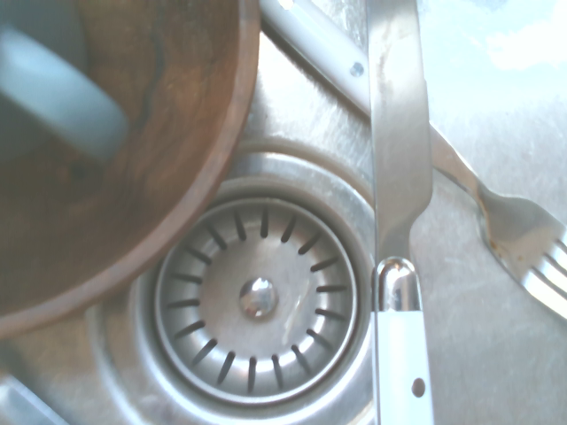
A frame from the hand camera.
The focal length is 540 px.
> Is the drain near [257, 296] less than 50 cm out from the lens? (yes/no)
Yes
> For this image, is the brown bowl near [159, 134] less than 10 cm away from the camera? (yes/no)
No
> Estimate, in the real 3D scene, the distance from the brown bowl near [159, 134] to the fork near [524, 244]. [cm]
14.3 cm
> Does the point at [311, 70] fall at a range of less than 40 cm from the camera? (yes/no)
Yes
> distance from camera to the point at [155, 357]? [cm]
20.3 cm
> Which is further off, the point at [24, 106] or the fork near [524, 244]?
The fork near [524, 244]
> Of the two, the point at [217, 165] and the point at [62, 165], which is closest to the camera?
The point at [217, 165]
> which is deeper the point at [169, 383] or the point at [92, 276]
The point at [169, 383]
